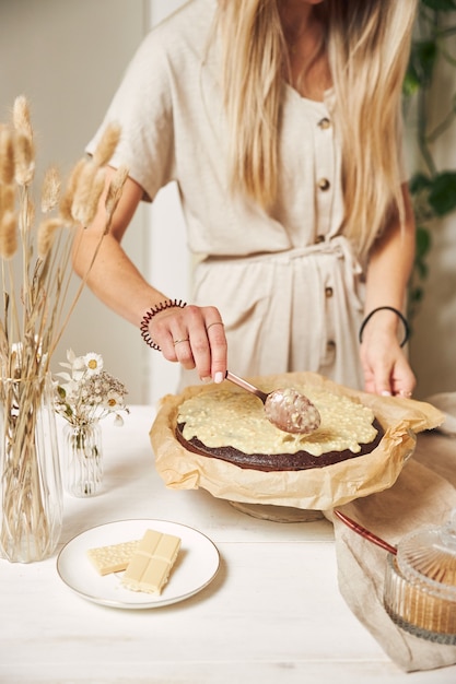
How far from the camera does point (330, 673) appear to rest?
2.45ft

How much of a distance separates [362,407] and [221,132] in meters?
0.75

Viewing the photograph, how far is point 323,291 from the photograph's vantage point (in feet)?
5.67

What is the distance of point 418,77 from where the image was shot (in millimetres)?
2637

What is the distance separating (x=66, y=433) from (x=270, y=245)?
2.48 ft

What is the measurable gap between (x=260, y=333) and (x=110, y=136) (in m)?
0.98

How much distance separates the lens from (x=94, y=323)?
2605 mm

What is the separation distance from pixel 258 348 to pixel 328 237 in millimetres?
327

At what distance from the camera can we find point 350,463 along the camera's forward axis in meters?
1.00

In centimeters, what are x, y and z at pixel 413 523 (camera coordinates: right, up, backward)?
(28, -27, -103)

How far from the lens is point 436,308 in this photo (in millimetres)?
2896

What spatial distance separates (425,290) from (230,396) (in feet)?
5.99

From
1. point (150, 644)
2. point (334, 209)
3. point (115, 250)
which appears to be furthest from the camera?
point (334, 209)

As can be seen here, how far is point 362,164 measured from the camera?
1.67 metres

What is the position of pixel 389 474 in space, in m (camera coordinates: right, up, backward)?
(0.24, -0.19, -1.01)

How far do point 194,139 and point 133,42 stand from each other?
44.8 inches

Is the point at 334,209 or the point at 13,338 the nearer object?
the point at 13,338

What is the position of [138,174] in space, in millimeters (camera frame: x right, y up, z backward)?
(-200, 374, -1552)

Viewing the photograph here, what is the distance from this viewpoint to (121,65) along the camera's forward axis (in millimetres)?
2525

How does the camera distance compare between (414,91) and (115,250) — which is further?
(414,91)

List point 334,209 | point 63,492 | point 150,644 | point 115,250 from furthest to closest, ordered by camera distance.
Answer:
point 334,209 → point 115,250 → point 63,492 → point 150,644

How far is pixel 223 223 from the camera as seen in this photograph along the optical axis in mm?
1659

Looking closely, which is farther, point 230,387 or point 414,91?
point 414,91
